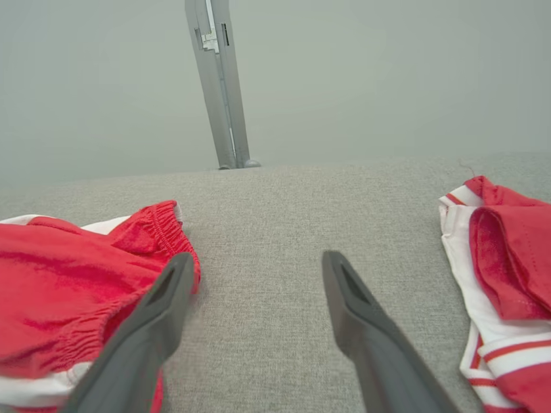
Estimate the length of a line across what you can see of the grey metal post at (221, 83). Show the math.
Physical size ≈ 7.3 cm
Endpoints: (201, 87), (238, 80)
Size in pixels = sqrt((238 - 201)^2 + (87 - 80)^2) = 38 px
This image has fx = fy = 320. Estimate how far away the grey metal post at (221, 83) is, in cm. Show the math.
Depth = focal length * physical size / size in pixels = 320 * 7.3 / 38 = 61.5 cm
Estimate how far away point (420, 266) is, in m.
0.22
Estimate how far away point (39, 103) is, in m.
0.69
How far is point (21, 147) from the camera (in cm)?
76.3
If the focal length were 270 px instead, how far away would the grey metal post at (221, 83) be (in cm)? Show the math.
Depth = focal length * physical size / size in pixels = 270 * 7.3 / 38 = 51.9 cm
